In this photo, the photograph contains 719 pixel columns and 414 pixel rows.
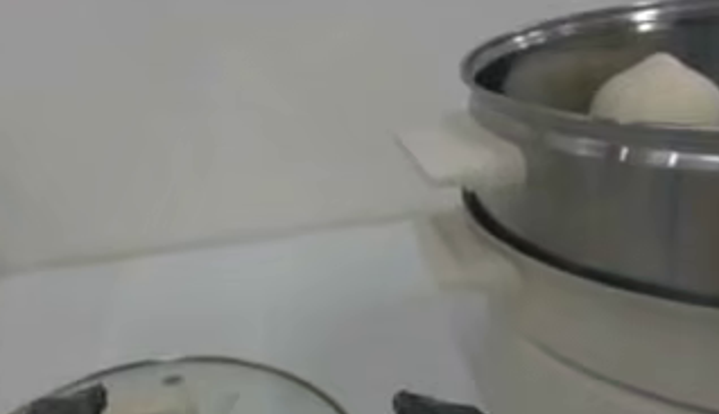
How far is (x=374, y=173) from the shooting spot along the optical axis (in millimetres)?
762

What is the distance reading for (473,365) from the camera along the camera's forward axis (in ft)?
1.78

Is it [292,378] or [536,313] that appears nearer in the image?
[536,313]

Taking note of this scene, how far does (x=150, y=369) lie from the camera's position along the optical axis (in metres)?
0.54

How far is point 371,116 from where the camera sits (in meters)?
0.74

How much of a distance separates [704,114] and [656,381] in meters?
0.20

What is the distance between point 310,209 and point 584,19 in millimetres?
341

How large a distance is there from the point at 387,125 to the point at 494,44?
10.99 inches

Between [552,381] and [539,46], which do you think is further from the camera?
[539,46]

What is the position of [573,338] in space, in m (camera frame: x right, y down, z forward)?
(0.098, 0.062, 0.373)

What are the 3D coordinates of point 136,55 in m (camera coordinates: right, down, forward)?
(-0.212, -0.144, 0.685)

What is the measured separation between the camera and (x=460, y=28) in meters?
0.72

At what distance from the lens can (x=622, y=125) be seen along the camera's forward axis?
313 mm

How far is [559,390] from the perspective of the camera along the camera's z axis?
39.2 centimetres

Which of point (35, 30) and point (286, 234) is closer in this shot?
point (35, 30)

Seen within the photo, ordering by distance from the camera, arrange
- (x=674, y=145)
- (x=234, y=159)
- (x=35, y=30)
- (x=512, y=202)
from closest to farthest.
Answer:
(x=674, y=145)
(x=512, y=202)
(x=35, y=30)
(x=234, y=159)

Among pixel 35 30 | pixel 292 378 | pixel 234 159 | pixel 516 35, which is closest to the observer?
pixel 516 35

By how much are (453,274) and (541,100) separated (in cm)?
15.8

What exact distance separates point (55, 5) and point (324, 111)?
27.4 cm

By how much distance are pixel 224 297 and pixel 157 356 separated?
0.10 m

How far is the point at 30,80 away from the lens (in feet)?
2.21

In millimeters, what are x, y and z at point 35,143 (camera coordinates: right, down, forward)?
(-322, -63, 696)

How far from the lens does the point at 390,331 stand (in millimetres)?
590
